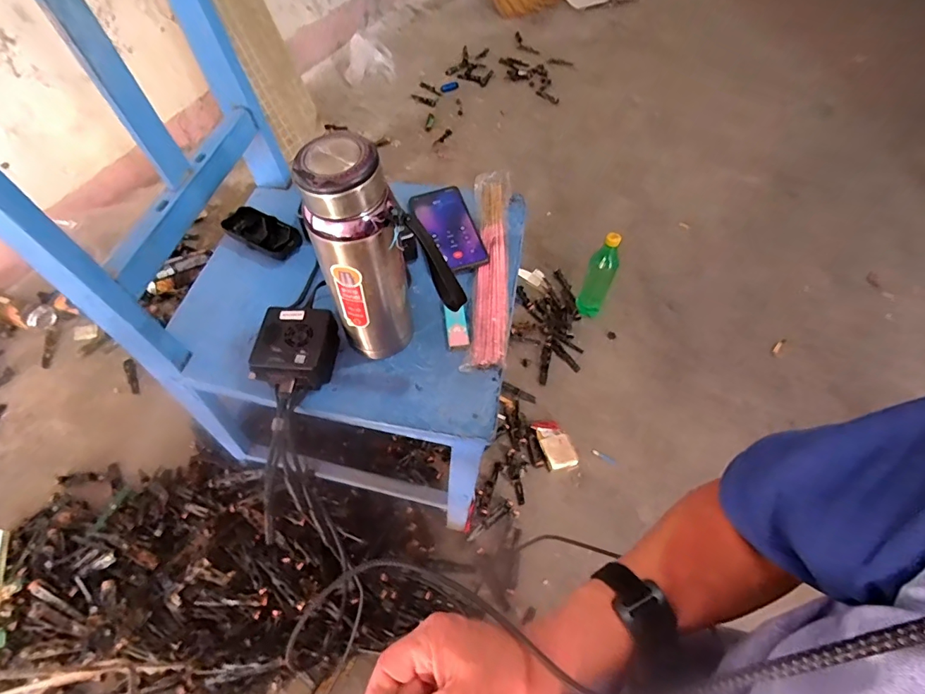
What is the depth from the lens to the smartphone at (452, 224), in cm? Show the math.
Edge pixels: (431, 191), (467, 270)
True span across the view ≈ 12.3 cm
Span in the image = √((467 - 431)² + (270 - 191)²) = 87 px
Focal length ≈ 460 px
Distance from the camera = focal length · true span / span in the image = 460 · 12.3 / 87 = 65.0 cm
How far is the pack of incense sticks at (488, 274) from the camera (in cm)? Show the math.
Edge pixels: (495, 171), (487, 367)
True span across the view ≈ 26.1 cm
Span in the image = √((495 - 487)² + (367 - 171)²) = 196 px
Distance from the camera = focal length · true span / span in the image = 460 · 26.1 / 196 = 61.3 cm
